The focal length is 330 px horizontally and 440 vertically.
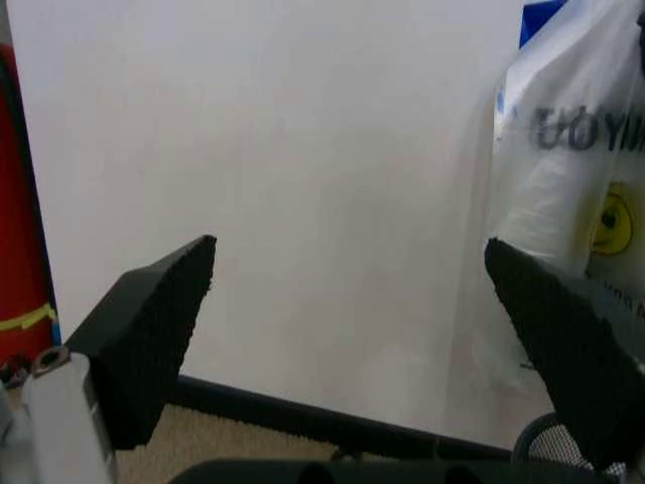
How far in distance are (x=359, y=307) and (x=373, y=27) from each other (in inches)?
11.29

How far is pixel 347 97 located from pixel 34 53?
42.8 cm

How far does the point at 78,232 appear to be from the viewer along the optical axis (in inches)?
20.50

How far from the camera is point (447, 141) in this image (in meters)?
0.426

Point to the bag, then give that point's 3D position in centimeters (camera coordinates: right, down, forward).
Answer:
(574, 171), at (28.6, -6.0, 37.3)

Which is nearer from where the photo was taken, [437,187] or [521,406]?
[437,187]

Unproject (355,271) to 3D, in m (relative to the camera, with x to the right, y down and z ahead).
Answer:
(0.050, 0.032, 0.488)

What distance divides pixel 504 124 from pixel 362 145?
0.166 meters

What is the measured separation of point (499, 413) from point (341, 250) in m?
0.322

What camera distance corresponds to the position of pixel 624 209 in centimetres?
39.5

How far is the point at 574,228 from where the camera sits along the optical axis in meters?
0.388

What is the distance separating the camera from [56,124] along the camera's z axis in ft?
1.558

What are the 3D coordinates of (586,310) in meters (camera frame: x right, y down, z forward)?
(0.065, 0.012, 0.081)

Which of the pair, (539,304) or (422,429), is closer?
(539,304)

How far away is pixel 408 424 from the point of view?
548mm

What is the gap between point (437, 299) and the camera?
1.593 feet

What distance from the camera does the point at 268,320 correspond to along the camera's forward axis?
526 mm

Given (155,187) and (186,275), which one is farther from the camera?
(155,187)
